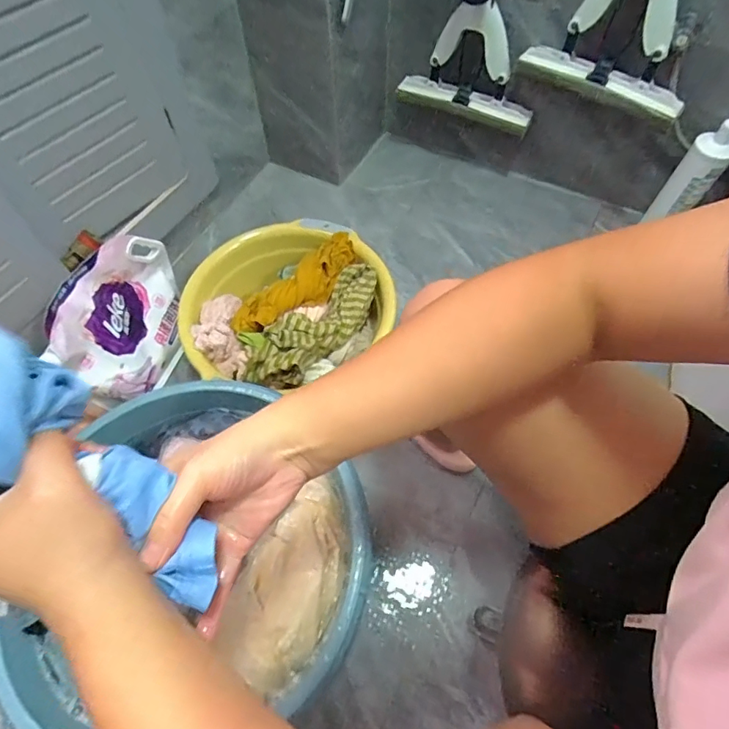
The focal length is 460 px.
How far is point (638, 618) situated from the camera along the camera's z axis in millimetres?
393

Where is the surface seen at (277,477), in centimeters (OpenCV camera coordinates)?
(-5.7, 7.5, 30.6)

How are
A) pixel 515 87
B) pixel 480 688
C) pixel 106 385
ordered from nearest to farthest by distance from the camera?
pixel 480 688
pixel 106 385
pixel 515 87

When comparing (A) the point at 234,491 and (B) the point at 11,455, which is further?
(A) the point at 234,491

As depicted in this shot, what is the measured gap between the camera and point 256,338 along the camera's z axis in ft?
2.45

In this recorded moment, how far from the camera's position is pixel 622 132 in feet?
3.20

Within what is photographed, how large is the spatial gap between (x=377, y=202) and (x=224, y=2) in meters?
0.48

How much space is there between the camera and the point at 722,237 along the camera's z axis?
230 millimetres

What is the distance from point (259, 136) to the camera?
3.554 ft

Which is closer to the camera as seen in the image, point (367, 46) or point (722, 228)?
point (722, 228)

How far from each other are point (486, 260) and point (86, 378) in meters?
0.84

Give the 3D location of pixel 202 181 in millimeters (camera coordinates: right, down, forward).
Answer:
(-354, -400, 1014)

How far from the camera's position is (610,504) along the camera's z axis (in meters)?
0.38

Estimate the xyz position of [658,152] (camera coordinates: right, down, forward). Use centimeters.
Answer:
(64.5, -46.5, 101.5)

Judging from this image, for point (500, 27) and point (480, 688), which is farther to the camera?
point (500, 27)

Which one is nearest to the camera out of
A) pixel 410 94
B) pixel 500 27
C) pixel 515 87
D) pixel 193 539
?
pixel 193 539

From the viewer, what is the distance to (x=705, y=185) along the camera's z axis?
937 millimetres

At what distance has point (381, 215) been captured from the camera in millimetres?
1074

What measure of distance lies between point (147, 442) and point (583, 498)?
606 millimetres

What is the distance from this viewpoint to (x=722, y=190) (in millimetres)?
948

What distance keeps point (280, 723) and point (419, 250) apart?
3.059 ft

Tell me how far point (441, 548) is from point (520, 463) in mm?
399

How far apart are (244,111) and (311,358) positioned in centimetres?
65.6
